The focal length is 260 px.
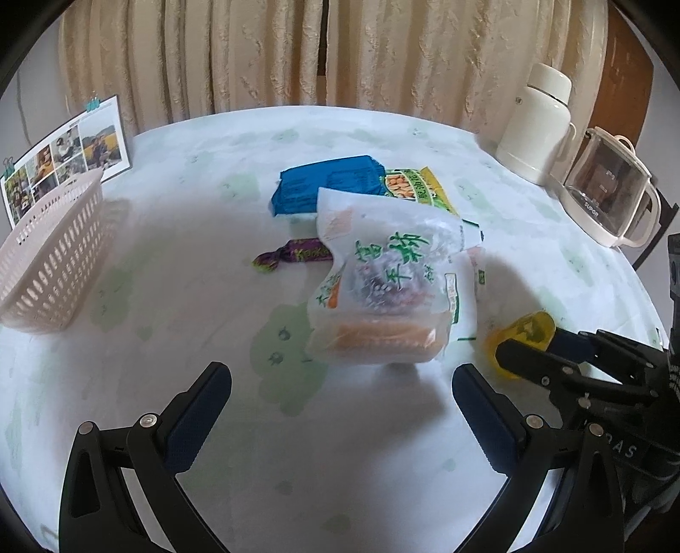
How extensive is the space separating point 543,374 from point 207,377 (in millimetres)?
163

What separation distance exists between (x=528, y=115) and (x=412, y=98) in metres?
0.54

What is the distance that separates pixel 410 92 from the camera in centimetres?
69.2

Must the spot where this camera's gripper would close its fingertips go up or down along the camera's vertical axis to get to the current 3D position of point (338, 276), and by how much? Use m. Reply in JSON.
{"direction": "up", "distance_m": 0.041}

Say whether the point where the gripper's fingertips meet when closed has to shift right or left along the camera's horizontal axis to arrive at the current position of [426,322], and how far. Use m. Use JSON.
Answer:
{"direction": "right", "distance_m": 0.044}

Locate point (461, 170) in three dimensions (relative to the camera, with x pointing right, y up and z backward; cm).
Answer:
(18.0, 17.5, -33.1)

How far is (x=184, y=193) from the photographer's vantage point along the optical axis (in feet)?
0.79

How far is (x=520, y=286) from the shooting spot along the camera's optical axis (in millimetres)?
190

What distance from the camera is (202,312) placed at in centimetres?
15.2

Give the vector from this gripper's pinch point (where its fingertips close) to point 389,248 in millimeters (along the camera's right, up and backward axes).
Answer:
(27, 56, -10)

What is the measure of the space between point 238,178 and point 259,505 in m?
0.29

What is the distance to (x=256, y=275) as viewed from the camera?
0.17 m

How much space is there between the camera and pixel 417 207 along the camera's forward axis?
156mm

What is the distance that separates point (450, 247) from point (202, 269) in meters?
0.17

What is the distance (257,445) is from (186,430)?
0.05 m

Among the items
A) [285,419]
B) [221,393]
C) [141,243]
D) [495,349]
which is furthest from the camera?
[141,243]

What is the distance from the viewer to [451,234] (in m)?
0.15

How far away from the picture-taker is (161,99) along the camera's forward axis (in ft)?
1.79

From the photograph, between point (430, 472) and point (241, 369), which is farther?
point (241, 369)

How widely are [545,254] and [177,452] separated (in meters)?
0.34

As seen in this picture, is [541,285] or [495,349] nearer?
[495,349]

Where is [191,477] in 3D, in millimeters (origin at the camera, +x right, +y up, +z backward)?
(-76, -95, -90)

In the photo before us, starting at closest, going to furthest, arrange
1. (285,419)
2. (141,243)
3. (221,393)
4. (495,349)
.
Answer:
(221,393)
(285,419)
(495,349)
(141,243)

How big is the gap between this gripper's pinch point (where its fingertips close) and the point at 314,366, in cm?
1.7

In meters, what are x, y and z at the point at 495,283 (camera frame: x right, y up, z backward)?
(0.129, 0.004, -0.190)

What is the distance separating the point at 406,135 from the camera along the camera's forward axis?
39.8cm

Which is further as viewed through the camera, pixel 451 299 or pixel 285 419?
pixel 451 299
